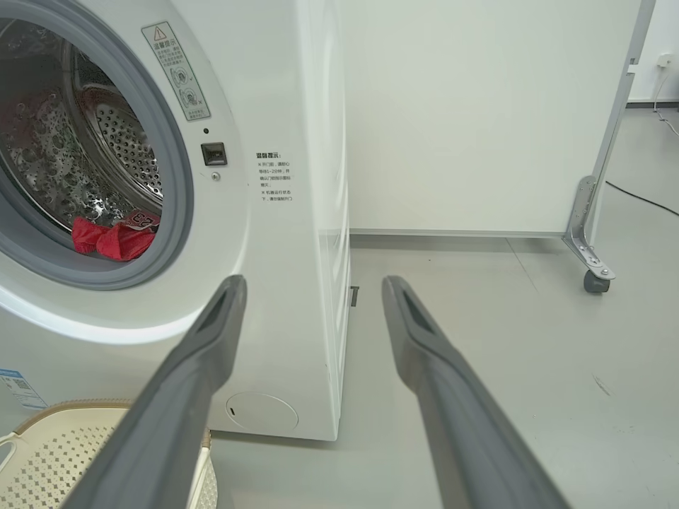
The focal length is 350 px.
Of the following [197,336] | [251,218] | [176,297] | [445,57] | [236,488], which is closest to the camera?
[197,336]

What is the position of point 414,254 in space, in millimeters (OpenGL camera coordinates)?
(202, 1, -986)

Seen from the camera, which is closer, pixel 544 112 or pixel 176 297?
pixel 176 297

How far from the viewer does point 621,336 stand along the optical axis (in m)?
0.72

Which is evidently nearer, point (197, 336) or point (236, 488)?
point (197, 336)

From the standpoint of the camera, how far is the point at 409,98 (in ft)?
2.52

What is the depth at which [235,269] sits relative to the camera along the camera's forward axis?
1.164 ft

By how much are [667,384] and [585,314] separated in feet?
0.60

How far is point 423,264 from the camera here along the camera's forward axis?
3.094ft

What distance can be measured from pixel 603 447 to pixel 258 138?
24.95 inches

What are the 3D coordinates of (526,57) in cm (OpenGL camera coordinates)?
(36.5, 38.6, -70.8)

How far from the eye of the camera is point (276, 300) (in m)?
0.36

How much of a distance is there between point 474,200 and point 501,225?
0.10 meters

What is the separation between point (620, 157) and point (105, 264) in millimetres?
1910

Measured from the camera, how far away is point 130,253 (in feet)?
1.39

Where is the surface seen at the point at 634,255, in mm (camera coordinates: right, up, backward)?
(753, -3, -955)

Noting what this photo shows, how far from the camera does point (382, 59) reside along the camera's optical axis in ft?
2.38

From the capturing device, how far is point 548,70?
0.72 meters

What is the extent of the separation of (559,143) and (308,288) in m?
0.73

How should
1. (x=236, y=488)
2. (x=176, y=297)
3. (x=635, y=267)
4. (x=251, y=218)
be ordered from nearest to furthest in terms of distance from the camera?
(x=251, y=218)
(x=176, y=297)
(x=236, y=488)
(x=635, y=267)

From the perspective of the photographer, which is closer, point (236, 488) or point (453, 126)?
point (236, 488)

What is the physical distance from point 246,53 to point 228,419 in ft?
1.53

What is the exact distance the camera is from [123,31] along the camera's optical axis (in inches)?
9.77
